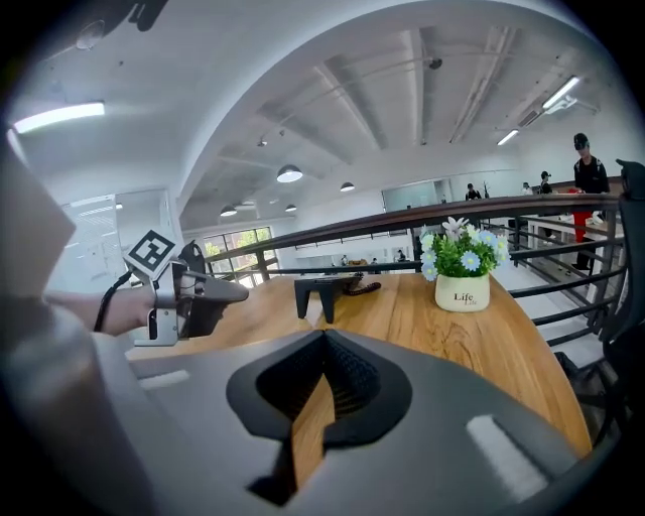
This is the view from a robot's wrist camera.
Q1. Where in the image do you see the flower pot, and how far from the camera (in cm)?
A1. column 461, row 274, 25.4 cm

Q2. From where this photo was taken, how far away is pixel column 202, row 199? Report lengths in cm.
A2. 331.6 cm.

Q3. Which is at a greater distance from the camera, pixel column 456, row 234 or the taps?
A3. I can't spot any taps.

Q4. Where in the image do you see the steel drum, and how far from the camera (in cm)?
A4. No steel drum in view, so I can't say.

